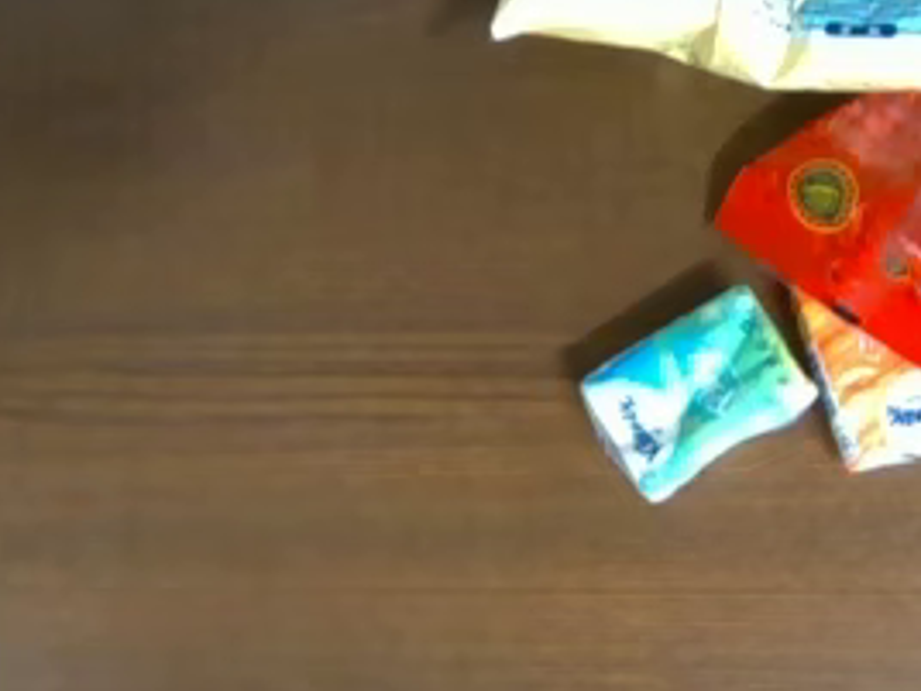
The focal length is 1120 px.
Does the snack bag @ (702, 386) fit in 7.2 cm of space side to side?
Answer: yes
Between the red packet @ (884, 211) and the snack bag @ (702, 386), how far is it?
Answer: 9.2 cm
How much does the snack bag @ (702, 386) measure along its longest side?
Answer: 7.4 cm
